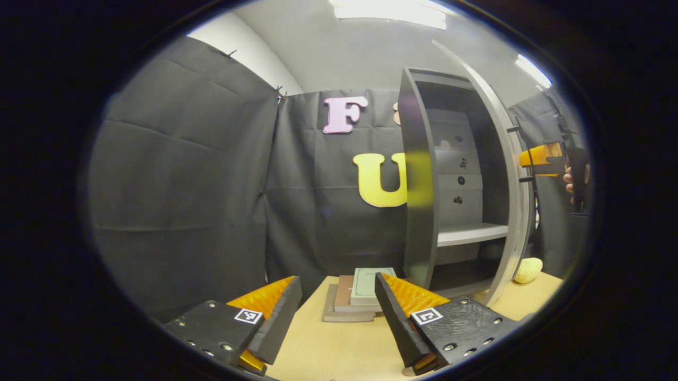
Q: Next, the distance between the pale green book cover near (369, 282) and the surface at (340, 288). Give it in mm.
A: Close to 122mm.
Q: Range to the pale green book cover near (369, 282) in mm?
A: It's about 573mm away.
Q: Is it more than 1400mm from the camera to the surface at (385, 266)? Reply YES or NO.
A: NO
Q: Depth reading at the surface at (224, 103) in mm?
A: Roughly 612mm from the viewpoint.
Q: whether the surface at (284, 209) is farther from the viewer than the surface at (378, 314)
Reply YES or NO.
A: YES
